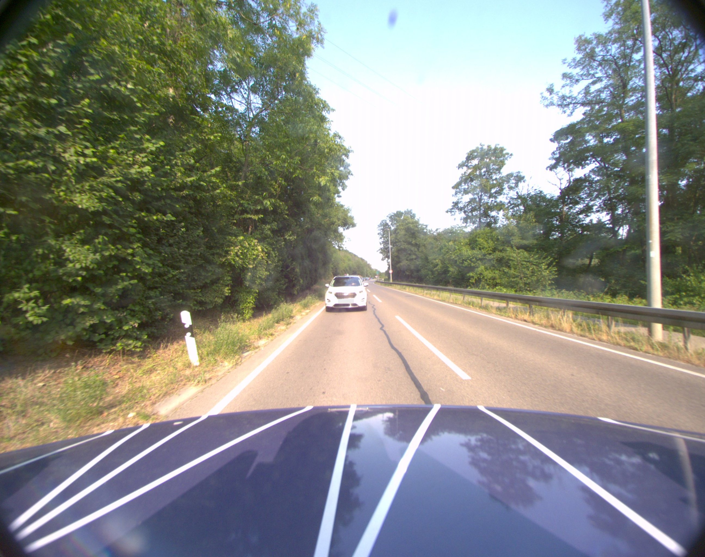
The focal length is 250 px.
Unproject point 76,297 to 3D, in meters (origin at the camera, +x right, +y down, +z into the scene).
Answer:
(-4.49, 0.26, 4.00)

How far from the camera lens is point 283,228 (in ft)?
39.2

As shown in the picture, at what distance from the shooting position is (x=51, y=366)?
373cm

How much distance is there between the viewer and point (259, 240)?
32.1 ft

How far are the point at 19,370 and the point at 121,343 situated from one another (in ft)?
3.94

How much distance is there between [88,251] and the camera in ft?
12.8

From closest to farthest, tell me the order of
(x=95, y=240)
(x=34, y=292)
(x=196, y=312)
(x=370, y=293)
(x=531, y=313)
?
(x=34, y=292), (x=95, y=240), (x=196, y=312), (x=531, y=313), (x=370, y=293)

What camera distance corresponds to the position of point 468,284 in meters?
23.6

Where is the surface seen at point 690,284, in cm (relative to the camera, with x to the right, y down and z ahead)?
(1371, 14, 1007)

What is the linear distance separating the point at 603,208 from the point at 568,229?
3.50 metres

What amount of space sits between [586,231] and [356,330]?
106 ft

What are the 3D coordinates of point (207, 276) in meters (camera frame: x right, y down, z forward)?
(-4.03, -0.13, 6.79)

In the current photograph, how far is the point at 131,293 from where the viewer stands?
445 cm

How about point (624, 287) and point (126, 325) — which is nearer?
point (126, 325)

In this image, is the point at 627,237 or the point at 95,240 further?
the point at 627,237

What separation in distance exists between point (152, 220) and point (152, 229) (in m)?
0.23

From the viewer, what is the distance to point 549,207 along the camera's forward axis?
2368 cm

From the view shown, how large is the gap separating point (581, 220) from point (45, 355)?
32.0 m

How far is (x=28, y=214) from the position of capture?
3069 mm

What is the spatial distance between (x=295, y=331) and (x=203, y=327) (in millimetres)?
2567

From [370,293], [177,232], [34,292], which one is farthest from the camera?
[370,293]

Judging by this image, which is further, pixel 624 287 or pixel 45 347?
pixel 624 287

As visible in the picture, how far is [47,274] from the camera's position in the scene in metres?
2.70
